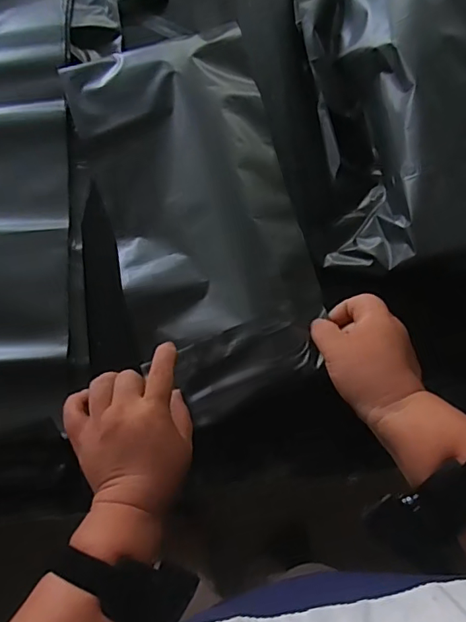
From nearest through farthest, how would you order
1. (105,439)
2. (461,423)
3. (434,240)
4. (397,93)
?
(461,423)
(105,439)
(434,240)
(397,93)

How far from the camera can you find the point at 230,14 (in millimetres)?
608

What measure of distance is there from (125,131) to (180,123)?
0.063 meters

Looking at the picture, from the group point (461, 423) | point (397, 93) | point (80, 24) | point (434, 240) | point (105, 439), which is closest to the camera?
point (461, 423)

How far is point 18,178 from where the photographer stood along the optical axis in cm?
52.7

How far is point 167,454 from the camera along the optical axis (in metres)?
0.394

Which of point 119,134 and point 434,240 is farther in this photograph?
point 119,134

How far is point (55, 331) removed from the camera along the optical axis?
0.478 metres

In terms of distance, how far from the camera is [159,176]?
50.9 cm

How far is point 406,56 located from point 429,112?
2.59 inches

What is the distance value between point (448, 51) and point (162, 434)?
0.452 metres

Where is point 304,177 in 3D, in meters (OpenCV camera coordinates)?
(0.076, -0.142, 0.526)

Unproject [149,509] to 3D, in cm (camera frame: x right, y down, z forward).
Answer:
(-6.3, 15.0, 37.4)

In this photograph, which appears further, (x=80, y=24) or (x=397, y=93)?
(x=80, y=24)

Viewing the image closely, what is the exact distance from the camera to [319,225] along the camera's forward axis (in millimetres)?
514

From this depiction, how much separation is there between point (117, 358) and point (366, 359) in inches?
9.14

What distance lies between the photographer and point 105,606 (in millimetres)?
333

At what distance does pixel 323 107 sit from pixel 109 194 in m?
0.254

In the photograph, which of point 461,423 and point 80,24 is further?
point 80,24

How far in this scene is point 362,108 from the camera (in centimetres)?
55.4

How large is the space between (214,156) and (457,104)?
9.36 inches

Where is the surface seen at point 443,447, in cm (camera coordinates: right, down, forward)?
(14.7, 9.5, 34.6)

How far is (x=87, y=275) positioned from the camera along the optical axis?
1.633 feet
